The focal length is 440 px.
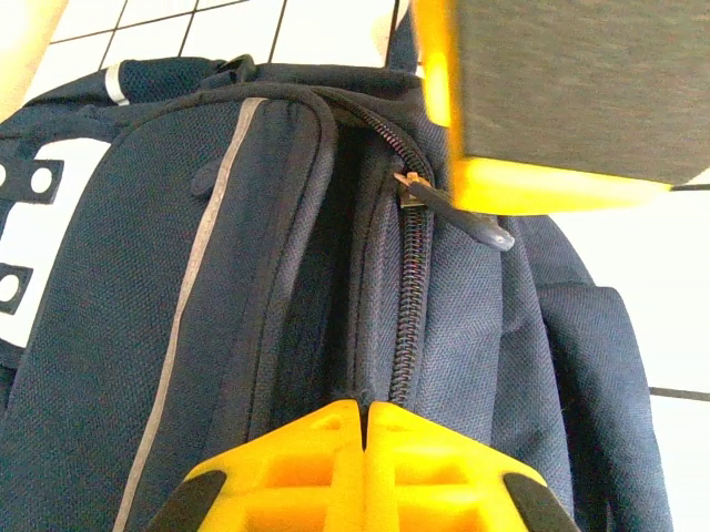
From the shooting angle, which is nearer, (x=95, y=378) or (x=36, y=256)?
(x=95, y=378)

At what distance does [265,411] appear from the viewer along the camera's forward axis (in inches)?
4.38

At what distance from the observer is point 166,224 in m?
0.166

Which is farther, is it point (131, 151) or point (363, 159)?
point (131, 151)

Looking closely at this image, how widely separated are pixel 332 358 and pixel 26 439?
0.132m

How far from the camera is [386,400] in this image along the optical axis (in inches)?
4.19

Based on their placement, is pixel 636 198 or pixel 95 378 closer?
pixel 636 198

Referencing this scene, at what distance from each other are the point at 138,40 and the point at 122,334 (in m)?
0.379

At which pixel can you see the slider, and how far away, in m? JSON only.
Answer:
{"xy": [413, 186], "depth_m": 0.119}

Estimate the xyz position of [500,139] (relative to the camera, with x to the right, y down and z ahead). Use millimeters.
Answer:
(21, -18, 62)

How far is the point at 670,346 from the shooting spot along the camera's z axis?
0.194 meters

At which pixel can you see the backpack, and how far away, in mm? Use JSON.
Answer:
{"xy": [133, 333], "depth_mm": 158}

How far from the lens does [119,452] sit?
149 mm

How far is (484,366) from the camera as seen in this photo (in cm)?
12.3

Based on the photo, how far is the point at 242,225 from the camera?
0.481 ft

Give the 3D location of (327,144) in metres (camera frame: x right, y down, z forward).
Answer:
(-0.008, -0.038, 0.135)

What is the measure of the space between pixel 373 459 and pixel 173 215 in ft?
0.431

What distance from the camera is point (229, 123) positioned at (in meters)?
0.168

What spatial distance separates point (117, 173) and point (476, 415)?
6.65 inches
